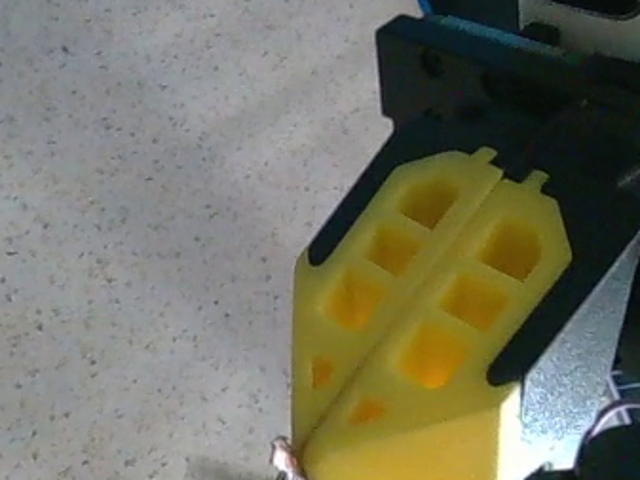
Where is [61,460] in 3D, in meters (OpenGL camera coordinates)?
(-0.099, -0.084, -0.272)

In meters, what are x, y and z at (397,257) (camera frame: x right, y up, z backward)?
(0.015, -0.003, -0.143)

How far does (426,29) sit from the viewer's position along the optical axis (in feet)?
0.554

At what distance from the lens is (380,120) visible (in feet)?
1.795

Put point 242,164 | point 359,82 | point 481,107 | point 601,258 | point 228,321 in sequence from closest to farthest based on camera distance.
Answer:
point 601,258, point 481,107, point 228,321, point 242,164, point 359,82

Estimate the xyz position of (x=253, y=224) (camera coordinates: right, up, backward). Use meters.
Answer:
(-0.036, 0.008, -0.402)

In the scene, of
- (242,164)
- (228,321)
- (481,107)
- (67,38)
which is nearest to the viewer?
(481,107)

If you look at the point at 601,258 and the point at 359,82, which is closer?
the point at 601,258

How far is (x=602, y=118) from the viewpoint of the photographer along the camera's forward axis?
139 millimetres

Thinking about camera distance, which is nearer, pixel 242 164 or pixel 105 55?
pixel 105 55

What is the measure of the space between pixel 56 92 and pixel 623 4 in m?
0.260

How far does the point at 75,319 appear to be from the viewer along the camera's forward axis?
0.971 ft

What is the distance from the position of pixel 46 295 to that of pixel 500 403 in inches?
8.62

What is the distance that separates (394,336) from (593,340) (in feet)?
0.116

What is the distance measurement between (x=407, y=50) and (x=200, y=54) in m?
0.261

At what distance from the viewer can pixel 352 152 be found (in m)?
0.503

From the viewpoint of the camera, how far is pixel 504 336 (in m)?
0.123

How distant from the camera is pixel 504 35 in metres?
0.165

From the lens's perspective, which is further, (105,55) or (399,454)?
(105,55)

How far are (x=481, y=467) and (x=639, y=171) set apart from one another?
5.7 cm

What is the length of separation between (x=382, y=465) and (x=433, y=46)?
0.294 feet

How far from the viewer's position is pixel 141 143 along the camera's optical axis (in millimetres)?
354

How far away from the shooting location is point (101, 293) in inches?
12.21
